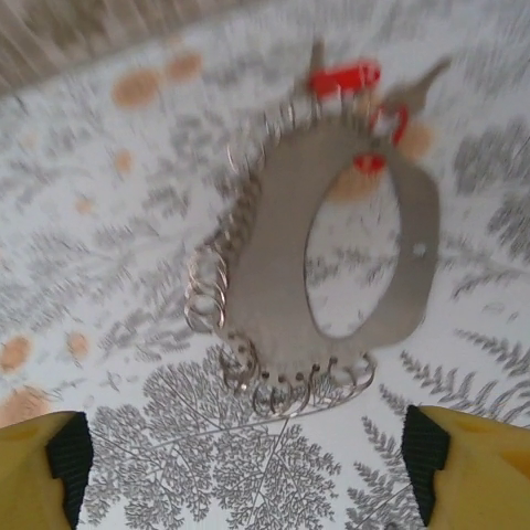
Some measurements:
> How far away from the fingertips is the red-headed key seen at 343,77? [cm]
26.2cm
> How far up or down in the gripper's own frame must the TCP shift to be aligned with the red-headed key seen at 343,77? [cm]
up by 6.4cm
